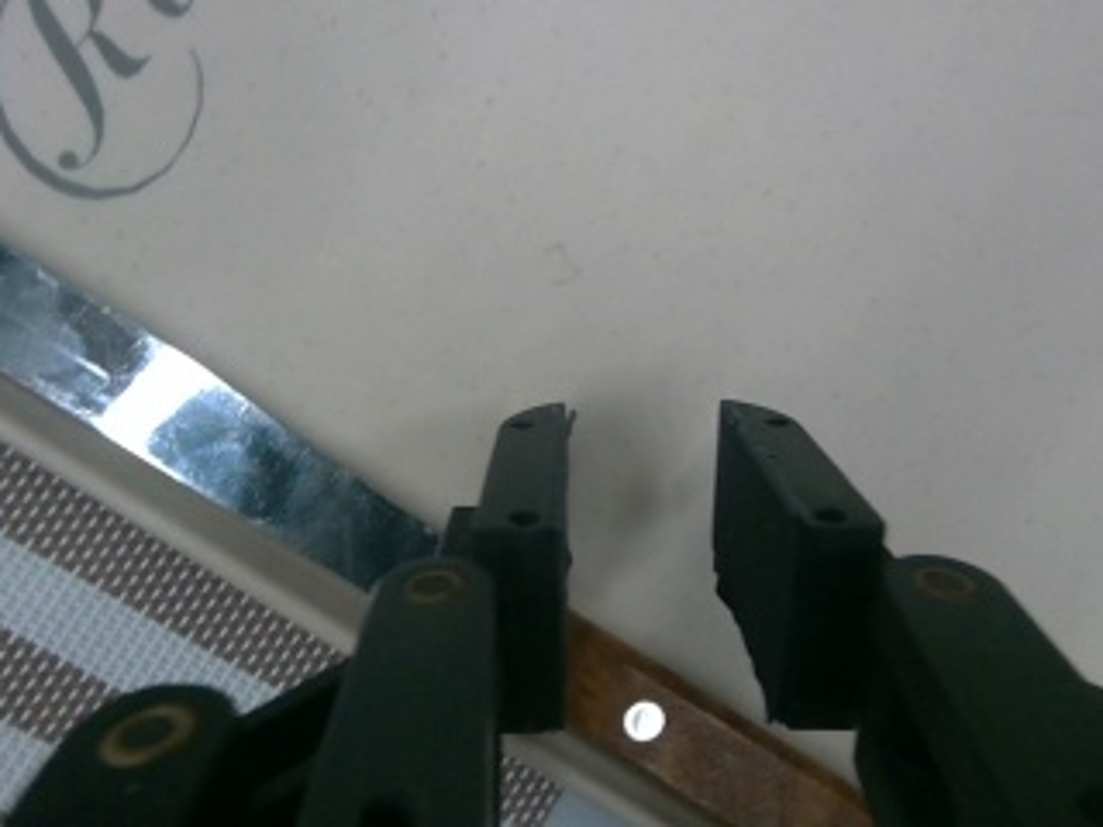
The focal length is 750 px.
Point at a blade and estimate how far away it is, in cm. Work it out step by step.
Position in the image: (74, 349)
Edge pixels: (97, 428), (153, 337)
Apparent span = √((153 - 97)² + (428 - 337)²) = 107 px
Actual span ≈ 1.5 cm
Depth = focal length × actual span / apparent span = 750 × 1.5 / 107 = 10.5 cm
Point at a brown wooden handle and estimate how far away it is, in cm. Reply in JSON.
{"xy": [718, 759], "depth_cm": 11.9}
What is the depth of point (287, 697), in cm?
6.6
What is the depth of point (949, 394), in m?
0.13
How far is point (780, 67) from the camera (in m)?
0.12
